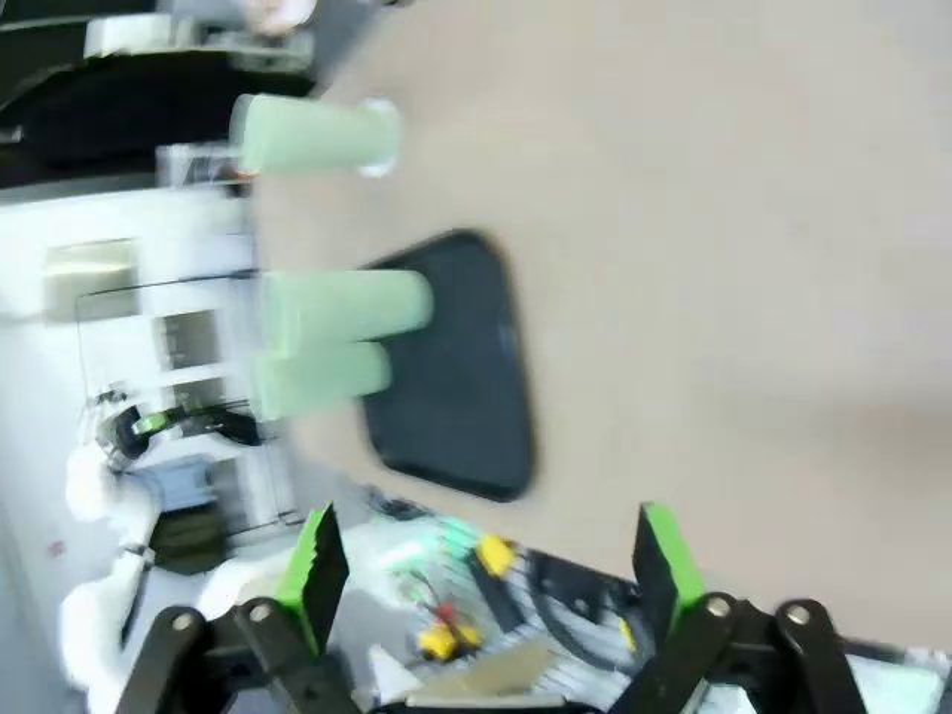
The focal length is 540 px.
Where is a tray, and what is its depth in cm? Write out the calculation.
Location: (454, 374)
Edges: (427, 242), (457, 490)
Size in the image = √((457 - 427)² + (490 - 242)²) = 250 px
Physical size ≈ 26.6 cm
Distance = focal length × physical size / size in the image = 540 × 26.6 / 250 = 57.5 cm
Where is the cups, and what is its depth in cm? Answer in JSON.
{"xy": [344, 305], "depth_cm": 50.3}
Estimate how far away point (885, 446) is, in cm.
24.3
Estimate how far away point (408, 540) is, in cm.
96.1
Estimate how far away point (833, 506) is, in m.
0.27
